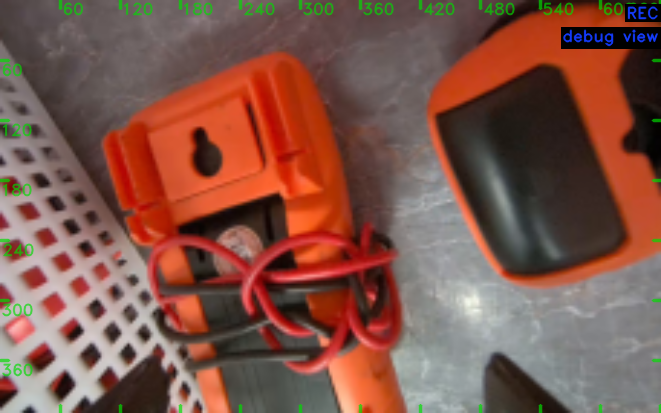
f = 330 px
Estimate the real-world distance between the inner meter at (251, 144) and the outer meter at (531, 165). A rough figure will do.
Just about 8 centimeters.
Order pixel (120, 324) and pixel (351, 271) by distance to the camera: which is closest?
Pixel (351, 271) sits closer.
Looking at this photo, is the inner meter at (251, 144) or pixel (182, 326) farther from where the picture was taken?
Pixel (182, 326) is farther.
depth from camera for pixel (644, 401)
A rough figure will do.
Around 17 centimeters.
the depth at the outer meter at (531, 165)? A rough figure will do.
About 10 centimeters from the camera.
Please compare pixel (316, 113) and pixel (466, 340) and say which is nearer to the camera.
I'd say pixel (316, 113).
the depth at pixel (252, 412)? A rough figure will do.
12 centimeters, roughly.
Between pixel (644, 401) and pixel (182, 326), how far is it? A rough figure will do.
Roughly 21 centimeters in a straight line.
